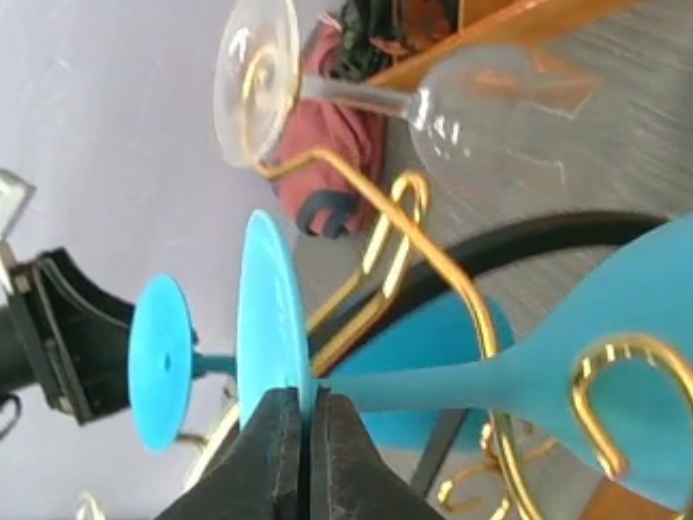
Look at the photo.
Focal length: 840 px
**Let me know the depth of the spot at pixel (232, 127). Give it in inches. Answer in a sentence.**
Relative to the camera, the spot at pixel (232, 127) sits at a depth of 13.2 inches.

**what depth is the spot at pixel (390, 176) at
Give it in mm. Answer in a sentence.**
In this image, the depth of the spot at pixel (390, 176) is roughly 735 millimetres.

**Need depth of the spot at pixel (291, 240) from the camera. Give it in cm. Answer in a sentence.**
The spot at pixel (291, 240) has a depth from the camera of 90.7 centimetres.

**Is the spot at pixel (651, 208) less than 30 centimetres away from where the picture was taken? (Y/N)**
N

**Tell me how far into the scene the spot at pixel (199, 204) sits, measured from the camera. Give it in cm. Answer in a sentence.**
From the lens, the spot at pixel (199, 204) is about 90.5 centimetres away.

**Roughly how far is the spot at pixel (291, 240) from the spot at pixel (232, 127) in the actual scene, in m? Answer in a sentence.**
A string stretched from the spot at pixel (291, 240) to the spot at pixel (232, 127) would measure 0.572 metres.

